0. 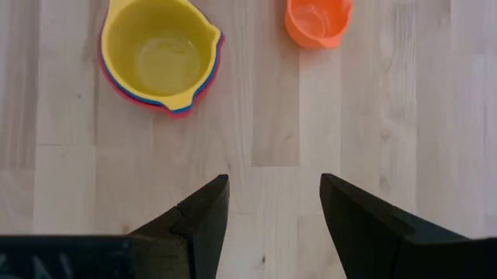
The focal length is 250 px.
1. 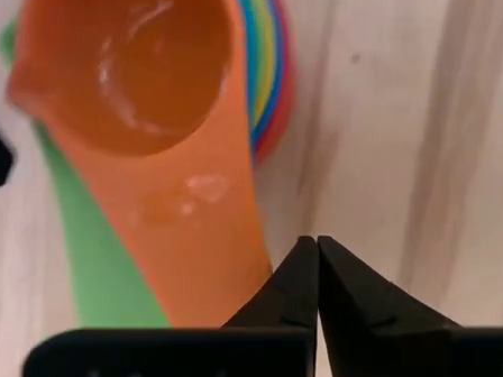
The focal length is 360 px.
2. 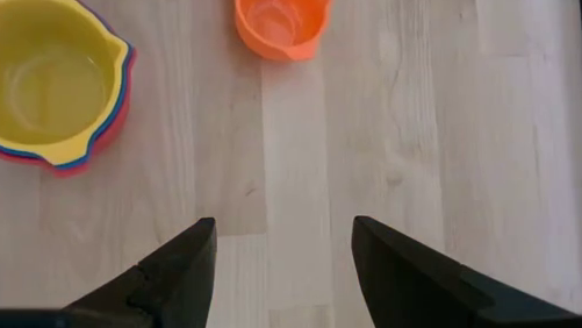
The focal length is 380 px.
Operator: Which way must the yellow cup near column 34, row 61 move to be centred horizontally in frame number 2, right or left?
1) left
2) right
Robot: 2) right
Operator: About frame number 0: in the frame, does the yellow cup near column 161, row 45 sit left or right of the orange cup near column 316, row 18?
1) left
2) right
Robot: 1) left
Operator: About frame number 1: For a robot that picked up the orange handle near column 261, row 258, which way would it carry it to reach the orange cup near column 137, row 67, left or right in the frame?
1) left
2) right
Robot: 1) left
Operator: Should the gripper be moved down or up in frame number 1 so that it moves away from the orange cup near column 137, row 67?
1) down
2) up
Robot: 1) down
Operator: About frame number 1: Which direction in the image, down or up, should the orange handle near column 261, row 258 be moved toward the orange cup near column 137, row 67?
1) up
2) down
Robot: 1) up
